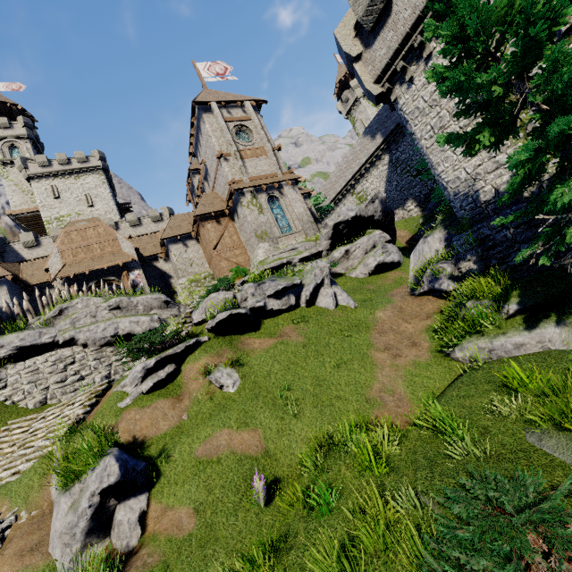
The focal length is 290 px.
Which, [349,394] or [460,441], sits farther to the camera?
[349,394]

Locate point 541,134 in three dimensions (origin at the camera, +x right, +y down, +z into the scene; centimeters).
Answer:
(580, -344, 650)

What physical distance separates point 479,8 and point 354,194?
2974cm

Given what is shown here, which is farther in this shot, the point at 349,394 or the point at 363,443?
the point at 349,394

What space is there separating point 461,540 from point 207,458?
20.2ft

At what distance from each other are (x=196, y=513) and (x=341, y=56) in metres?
19.6

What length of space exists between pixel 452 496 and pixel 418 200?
28623 mm

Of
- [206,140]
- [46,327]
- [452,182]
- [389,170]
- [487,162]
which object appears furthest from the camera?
[389,170]

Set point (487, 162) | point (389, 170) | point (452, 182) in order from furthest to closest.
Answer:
point (389, 170) → point (452, 182) → point (487, 162)

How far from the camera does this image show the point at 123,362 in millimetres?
11172

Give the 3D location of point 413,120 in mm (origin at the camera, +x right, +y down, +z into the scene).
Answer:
(5733, -7463, 12875)

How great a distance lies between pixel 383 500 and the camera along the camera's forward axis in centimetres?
533

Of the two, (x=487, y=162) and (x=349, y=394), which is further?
(x=487, y=162)

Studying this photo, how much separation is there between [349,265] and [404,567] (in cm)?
1721

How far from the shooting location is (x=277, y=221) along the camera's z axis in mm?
25078

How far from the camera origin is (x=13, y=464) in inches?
380

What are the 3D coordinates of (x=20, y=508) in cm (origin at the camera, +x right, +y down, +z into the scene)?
(-689, 577, 741)

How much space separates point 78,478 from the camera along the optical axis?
6.86 meters

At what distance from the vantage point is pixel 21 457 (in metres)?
9.94

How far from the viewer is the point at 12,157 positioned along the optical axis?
44.9m

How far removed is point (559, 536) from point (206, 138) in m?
30.4

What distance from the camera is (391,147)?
2903 cm

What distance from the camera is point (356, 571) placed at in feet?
14.8
